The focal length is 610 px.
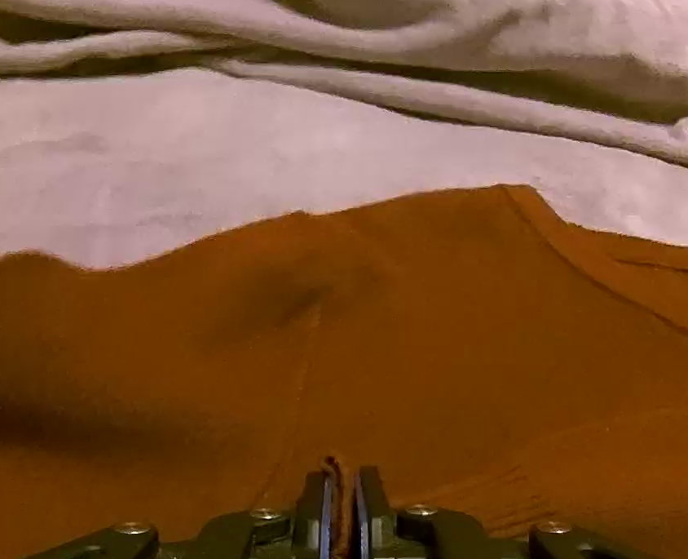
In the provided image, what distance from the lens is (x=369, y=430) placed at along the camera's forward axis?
0.175 metres

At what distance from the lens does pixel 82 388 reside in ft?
0.508

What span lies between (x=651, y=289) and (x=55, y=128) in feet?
1.074

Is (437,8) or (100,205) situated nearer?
(100,205)

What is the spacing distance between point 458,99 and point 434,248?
0.584ft

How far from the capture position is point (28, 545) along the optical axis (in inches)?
4.97

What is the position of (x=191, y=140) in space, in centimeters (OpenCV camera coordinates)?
(-8.3, -7.6, 32.1)

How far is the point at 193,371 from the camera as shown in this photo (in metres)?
0.179

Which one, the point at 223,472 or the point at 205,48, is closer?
the point at 223,472

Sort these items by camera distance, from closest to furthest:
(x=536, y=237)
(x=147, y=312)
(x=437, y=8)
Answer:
(x=147, y=312)
(x=536, y=237)
(x=437, y=8)

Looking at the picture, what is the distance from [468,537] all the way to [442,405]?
0.095 m

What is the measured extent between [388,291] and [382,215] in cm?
4.5

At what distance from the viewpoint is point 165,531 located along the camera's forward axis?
0.455 ft

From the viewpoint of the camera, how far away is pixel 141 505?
0.143 metres

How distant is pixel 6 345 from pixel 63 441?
0.103ft

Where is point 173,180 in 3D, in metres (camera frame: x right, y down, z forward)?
(-0.083, -0.049, 0.288)

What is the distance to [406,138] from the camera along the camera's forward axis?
0.349 meters

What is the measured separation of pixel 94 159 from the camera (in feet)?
0.983

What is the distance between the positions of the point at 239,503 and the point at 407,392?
64mm

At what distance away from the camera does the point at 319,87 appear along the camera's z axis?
38.7 centimetres

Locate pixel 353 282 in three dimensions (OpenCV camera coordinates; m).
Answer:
(0.003, 0.001, 0.223)

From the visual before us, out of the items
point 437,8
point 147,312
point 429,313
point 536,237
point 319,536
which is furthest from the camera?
point 437,8

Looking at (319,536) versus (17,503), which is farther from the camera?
(17,503)
